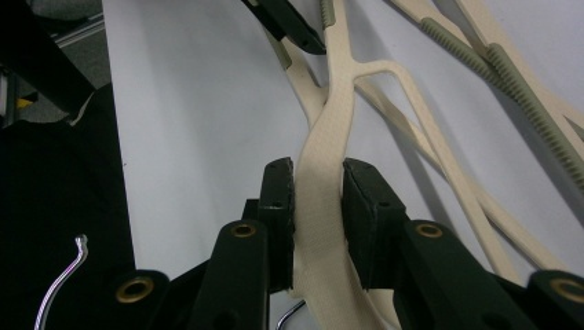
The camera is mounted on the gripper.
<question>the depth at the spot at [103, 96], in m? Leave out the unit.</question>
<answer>0.30</answer>
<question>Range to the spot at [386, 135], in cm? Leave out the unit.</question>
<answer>15</answer>
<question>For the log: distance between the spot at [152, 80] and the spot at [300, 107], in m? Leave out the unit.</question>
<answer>0.10</answer>
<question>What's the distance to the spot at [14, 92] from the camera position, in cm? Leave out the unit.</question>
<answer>124</answer>
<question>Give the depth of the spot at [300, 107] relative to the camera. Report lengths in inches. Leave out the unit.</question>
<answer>6</answer>
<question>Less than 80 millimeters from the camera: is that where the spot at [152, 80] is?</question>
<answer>No</answer>
